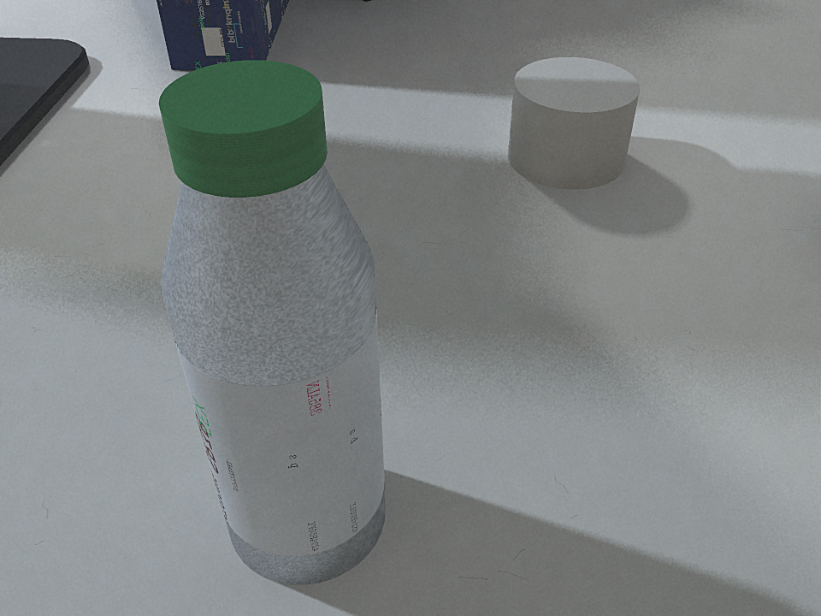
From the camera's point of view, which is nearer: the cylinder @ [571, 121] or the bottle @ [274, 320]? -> Should be the bottle.
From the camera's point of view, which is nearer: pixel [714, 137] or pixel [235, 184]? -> Should be pixel [235, 184].
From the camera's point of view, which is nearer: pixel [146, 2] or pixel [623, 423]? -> Should be pixel [623, 423].
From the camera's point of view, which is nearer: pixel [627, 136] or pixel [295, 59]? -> Should be pixel [627, 136].
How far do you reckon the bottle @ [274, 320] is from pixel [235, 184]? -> Looks like 3 cm.
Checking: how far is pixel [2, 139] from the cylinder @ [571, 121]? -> They're about 27 cm apart.
